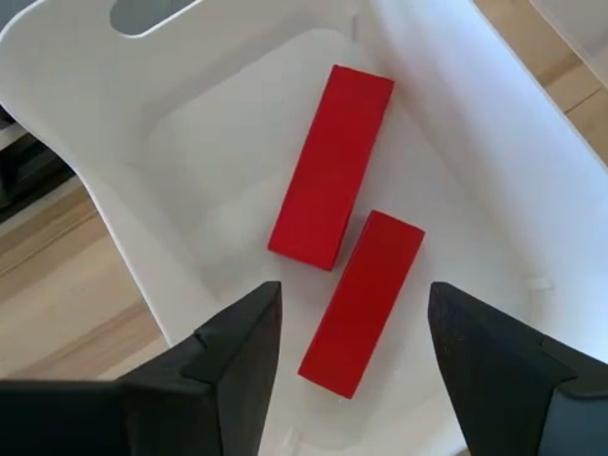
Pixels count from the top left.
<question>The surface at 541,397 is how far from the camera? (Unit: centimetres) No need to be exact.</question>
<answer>Approx. 6 centimeters.</answer>
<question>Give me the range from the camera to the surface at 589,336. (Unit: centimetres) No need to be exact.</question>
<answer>Approx. 14 centimeters.</answer>
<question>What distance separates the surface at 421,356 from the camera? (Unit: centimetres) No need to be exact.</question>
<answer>Approx. 18 centimeters.</answer>
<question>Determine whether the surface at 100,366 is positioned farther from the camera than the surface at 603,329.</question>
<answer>Yes.</answer>
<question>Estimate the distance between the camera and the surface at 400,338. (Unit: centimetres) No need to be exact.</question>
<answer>Approx. 18 centimeters.</answer>
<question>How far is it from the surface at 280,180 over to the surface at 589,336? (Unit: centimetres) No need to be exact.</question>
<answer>Approx. 14 centimeters.</answer>
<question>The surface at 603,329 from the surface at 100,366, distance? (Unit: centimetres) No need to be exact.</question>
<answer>Approx. 21 centimeters.</answer>
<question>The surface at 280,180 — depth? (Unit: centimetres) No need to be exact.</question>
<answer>Approx. 20 centimeters.</answer>
